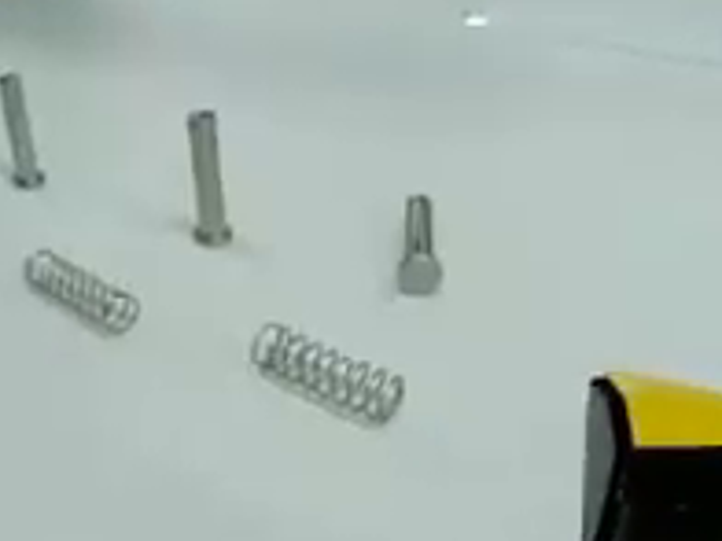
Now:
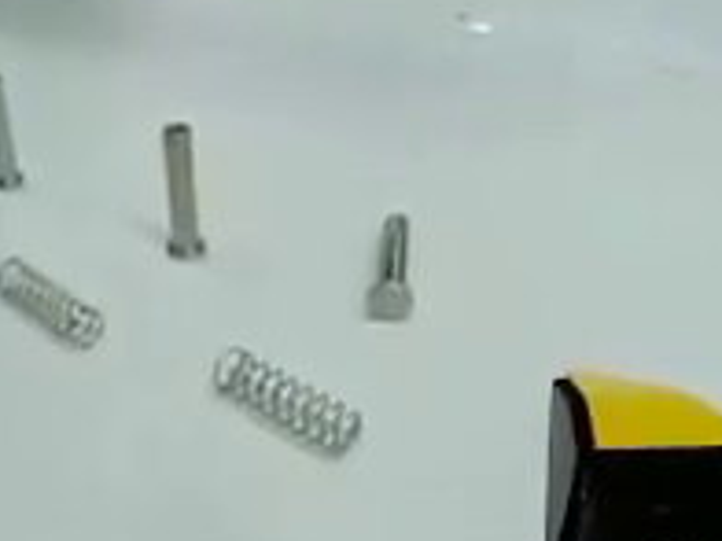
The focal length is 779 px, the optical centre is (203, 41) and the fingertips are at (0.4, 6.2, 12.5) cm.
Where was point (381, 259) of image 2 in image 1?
[407, 237]
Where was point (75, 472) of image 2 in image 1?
[115, 457]
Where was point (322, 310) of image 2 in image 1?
[351, 288]
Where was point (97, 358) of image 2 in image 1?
[131, 342]
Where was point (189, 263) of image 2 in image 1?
[218, 249]
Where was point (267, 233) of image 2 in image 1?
[291, 221]
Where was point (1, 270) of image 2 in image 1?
[32, 261]
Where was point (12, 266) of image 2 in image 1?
[43, 257]
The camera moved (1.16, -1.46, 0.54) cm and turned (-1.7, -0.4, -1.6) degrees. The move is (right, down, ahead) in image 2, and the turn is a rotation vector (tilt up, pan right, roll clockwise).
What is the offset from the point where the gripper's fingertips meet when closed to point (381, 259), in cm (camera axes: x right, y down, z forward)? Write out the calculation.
In image 1: (407, 237)
Lens distortion: small
Corrected for the turn = (407, 237) rotated by (1.7, 0.4, 1.6) degrees = (406, 219)
Disparity in y = 219 - 259 = -40 px
Pixels from centre = 219 - 41 = 178 px
Depth = (focal length × move down - pixels from centre × move ahead) / disparity = (779 × (-1.46) - 178 × 0.54) / (-40) = (-1137.34 - 96.12) / (-40) = -1233.46 / (-40) = 30.8 cm
Right of the camera ≈ 7.4 cm
Down from the camera ≈ 9.0 cm
Offset = (right, down, depth) - fingertips = (7.4, 9.0, 30.8) - (0.4, 6.2, 12.5) = (7.0, 2.8, 18.3) cm
Between the fingers? no
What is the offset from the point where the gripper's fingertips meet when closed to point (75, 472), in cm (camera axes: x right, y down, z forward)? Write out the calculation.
In image 1: (115, 457)
Lens distortion: too large to triangulate
Depth ≈ 21.1 cm
Right of the camera ≈ -3.9 cm
Down from the camera ≈ 13.3 cm
Offset = (right, down, depth) - fingertips = (-3.9, 13.3, 21.1) - (0.4, 6.2, 12.5) = (-4.3, 7.1, 8.6) cm
Between the fingers? no
